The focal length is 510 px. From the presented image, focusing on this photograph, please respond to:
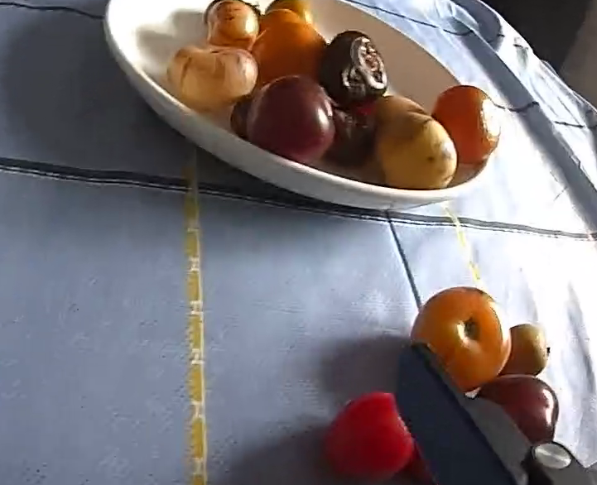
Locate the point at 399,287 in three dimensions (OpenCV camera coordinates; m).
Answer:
(0.049, 0.022, 0.244)

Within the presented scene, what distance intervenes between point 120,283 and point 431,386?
0.129m

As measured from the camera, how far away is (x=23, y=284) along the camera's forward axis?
169 mm

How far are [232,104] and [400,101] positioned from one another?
10.5 cm

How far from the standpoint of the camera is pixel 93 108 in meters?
0.246

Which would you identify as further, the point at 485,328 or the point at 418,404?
the point at 485,328

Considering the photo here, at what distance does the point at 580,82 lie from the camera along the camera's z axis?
5.008 ft

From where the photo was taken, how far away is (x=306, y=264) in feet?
0.755

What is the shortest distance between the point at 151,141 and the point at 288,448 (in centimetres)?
16.2

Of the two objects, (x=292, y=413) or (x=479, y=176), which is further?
(x=479, y=176)

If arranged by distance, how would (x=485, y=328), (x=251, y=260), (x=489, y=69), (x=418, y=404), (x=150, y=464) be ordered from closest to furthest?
(x=418, y=404) < (x=150, y=464) < (x=485, y=328) < (x=251, y=260) < (x=489, y=69)

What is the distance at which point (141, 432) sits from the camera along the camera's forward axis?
15.4 centimetres

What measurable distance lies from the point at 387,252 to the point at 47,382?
17.1 centimetres

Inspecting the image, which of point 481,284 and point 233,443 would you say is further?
point 481,284

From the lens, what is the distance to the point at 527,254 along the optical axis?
0.309 m

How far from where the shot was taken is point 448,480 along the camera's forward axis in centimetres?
9.1

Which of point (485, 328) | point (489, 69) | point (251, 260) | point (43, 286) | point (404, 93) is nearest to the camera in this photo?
point (43, 286)

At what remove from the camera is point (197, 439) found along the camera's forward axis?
160 mm

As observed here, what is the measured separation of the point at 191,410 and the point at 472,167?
0.204 m

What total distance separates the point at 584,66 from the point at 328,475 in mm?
1795

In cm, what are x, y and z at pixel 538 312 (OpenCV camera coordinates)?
(14.3, 4.2, 27.6)

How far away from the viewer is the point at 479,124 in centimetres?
26.8

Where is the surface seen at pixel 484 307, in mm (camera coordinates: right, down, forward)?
(78, 27, 202)
